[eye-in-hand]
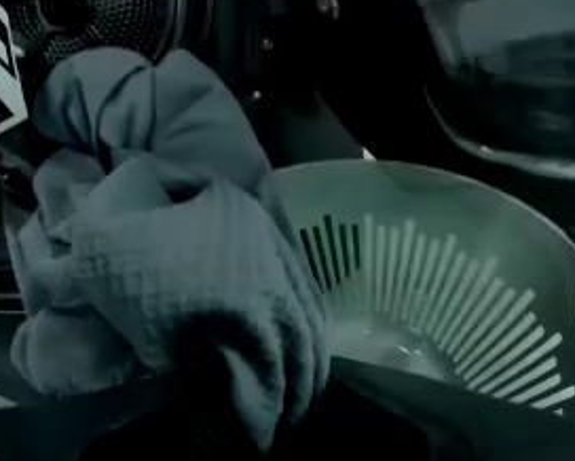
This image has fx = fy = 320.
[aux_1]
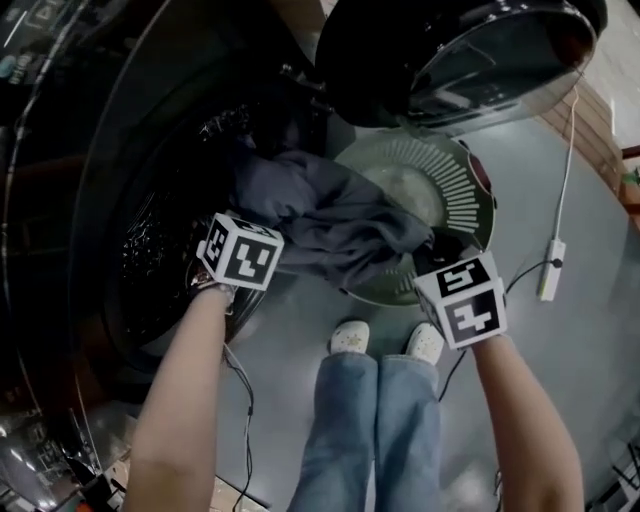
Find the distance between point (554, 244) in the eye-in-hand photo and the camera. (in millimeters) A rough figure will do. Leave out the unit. 177
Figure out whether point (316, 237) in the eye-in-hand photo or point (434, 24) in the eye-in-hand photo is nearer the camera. point (434, 24) in the eye-in-hand photo
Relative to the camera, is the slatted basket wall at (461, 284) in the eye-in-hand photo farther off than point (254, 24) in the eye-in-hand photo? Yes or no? yes
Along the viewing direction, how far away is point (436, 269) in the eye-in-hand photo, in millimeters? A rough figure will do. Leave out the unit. 300
